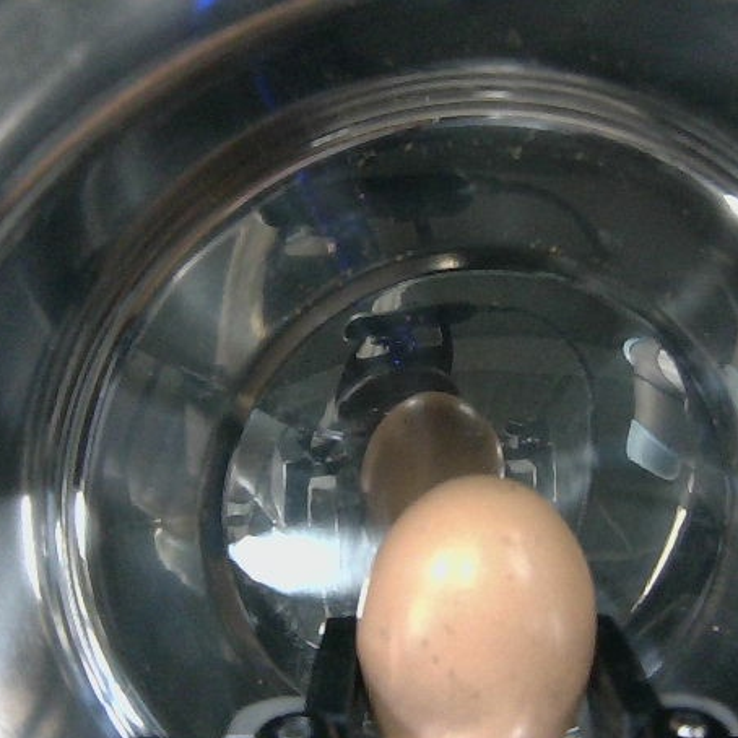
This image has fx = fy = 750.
- According to the camera on the gripper, do we move up or down to point at the egg near (478,607)? Tell me briefly.
- Up, toward the egg near (478,607).
